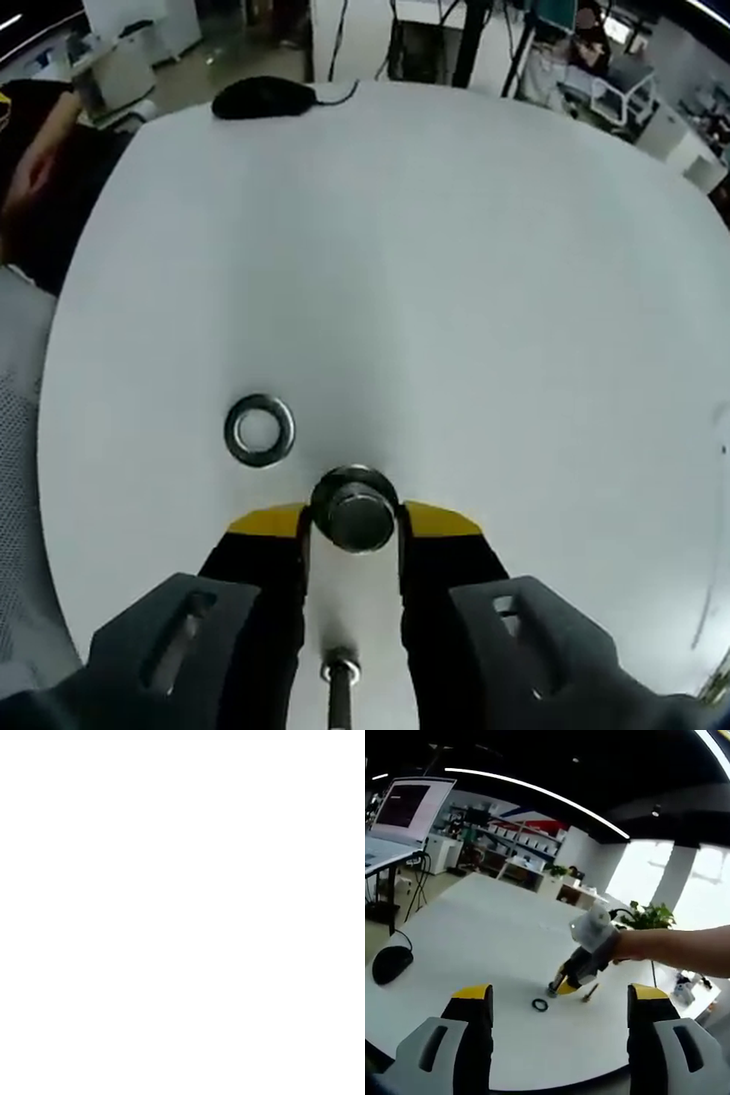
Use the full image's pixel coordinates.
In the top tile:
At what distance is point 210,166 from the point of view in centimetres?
21.2

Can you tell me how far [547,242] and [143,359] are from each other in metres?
0.288

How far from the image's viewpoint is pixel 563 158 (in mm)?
254

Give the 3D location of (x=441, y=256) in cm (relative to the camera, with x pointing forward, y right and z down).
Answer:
(19.0, 4.9, -6.8)

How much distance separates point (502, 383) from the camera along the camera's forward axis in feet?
0.545

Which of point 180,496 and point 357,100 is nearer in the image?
point 180,496

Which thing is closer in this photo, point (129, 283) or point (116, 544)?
point (116, 544)

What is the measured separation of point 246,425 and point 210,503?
0.046 meters

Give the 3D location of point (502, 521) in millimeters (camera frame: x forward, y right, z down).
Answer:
(143, 73, 81)

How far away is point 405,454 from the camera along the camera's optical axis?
0.498ft

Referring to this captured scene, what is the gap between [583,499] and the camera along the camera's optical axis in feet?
0.483

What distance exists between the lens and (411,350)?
0.169m

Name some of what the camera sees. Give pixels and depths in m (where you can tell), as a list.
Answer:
- thin rod (338,680)
- white worktop (474,275): 0.187 m
- washer (259,429): 0.151 m

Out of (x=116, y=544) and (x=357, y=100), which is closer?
(x=116, y=544)

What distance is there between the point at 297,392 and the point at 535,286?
16.6cm

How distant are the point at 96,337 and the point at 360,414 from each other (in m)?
0.184

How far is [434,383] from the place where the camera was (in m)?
0.164

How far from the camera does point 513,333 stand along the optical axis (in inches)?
6.94
